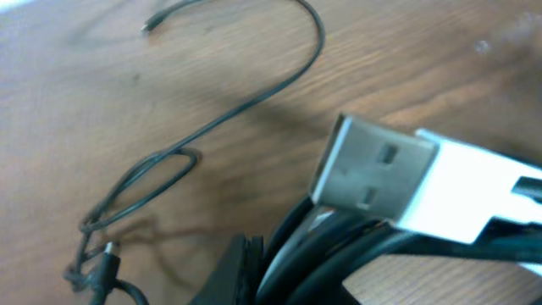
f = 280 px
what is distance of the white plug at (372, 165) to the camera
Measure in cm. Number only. 5.5
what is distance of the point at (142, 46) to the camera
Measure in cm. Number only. 27.7
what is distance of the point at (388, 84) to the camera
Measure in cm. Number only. 24.7
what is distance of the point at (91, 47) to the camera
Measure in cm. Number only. 27.9
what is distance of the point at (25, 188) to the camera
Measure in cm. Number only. 21.8
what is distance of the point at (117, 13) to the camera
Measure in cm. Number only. 29.8
